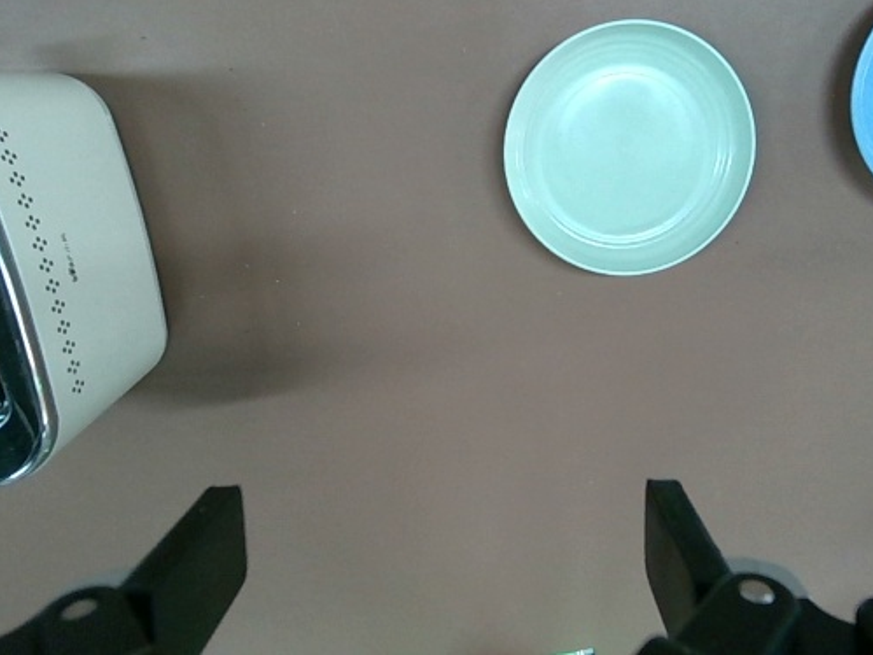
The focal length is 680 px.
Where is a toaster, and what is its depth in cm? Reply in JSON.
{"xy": [44, 312], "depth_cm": 40.0}
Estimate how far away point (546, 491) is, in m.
0.622
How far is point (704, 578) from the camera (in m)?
0.113
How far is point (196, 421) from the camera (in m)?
0.592
